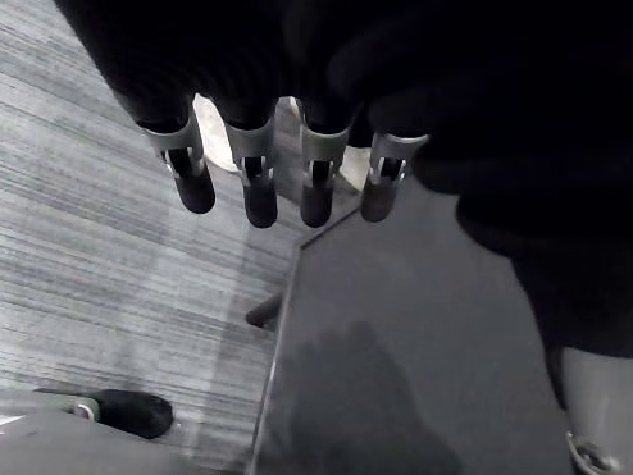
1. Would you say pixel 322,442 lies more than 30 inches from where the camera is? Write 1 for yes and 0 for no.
0
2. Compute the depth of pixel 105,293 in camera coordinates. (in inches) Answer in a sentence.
Pixel 105,293 has a depth from the camera of 22.3 inches.
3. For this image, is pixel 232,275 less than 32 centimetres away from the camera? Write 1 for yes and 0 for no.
0
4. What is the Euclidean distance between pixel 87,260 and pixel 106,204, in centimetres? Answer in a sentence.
distance from pixel 87,260 to pixel 106,204 is roughly 8.8 centimetres
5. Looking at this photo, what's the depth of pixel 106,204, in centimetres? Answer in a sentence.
Pixel 106,204 has a depth from the camera of 59.6 centimetres.
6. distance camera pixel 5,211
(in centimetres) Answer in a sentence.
The estimated depth of pixel 5,211 from the camera is 54.1 centimetres.
